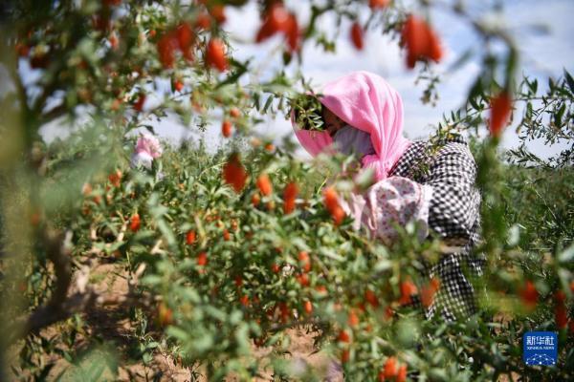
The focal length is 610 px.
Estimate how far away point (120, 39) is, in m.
1.24
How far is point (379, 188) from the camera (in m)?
1.66
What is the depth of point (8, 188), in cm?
129.2
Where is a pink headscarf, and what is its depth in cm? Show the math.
Location: (364, 116)
Endpoints: (322, 90), (406, 149)
Size in the image = √((406 − 322)² + (149 − 90)²) = 103 px
True size ≈ 32.6 cm
Distance = focal length × true size / size in the image = 610 × 32.6 / 103 = 193.1 cm
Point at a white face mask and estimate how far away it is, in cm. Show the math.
Location: (353, 141)
Endpoints: (335, 134), (374, 150)
Size in the image = √((374 − 335)² + (150 − 134)²) = 42 px
True size ≈ 13.8 cm
Distance = focal length × true size / size in the image = 610 × 13.8 / 42 = 200.4 cm
